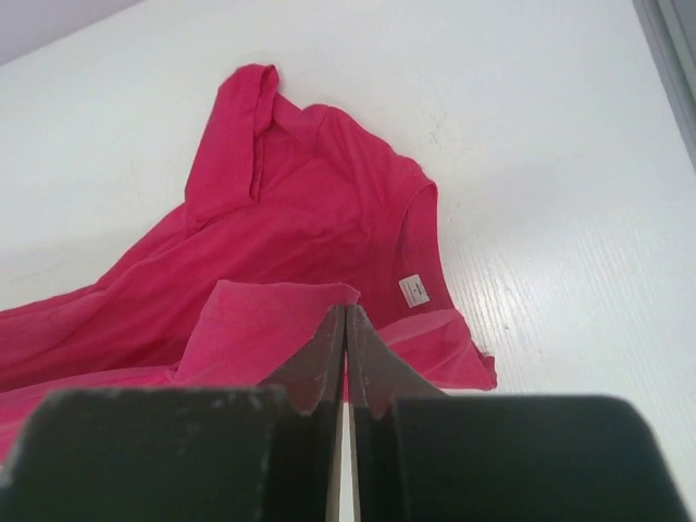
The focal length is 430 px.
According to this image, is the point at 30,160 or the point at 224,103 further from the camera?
the point at 30,160

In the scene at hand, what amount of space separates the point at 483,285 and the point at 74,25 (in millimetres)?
526

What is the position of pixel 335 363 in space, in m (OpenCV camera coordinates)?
(-0.004, 0.023, 0.093)

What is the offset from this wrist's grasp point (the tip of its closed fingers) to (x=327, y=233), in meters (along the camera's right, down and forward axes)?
(-0.024, -0.044, 0.252)

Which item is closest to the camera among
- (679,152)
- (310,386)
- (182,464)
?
(182,464)

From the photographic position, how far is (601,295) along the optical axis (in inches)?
14.35

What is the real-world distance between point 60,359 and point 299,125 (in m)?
0.36

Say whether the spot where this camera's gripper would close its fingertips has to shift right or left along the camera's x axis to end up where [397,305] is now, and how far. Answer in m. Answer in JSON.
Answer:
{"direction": "right", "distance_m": 0.040}

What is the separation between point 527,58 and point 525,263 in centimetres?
18.9

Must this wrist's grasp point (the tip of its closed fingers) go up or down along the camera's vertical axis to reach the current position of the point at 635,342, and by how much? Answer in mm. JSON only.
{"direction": "down", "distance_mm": 52}

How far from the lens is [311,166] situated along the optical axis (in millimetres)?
416

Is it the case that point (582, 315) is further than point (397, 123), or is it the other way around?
point (397, 123)

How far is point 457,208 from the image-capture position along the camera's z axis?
39.1 cm

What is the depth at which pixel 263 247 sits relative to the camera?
41.0 centimetres

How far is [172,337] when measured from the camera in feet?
1.40

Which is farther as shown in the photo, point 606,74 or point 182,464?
point 606,74

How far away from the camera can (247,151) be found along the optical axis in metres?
0.41

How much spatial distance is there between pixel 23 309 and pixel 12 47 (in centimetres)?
29.6

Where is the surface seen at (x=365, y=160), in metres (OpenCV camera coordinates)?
(0.010, -0.094, 0.395)

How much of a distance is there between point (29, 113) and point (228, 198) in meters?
0.28

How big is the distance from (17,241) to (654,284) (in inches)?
25.68

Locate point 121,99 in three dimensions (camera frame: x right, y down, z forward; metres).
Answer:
(-0.258, -0.177, 0.458)

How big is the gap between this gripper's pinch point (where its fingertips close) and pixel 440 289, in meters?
0.25

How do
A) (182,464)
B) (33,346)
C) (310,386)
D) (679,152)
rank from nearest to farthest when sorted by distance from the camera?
(182,464) < (310,386) < (679,152) < (33,346)

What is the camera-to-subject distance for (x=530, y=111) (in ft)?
1.26

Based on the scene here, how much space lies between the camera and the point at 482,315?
0.38 meters

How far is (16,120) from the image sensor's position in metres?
0.48
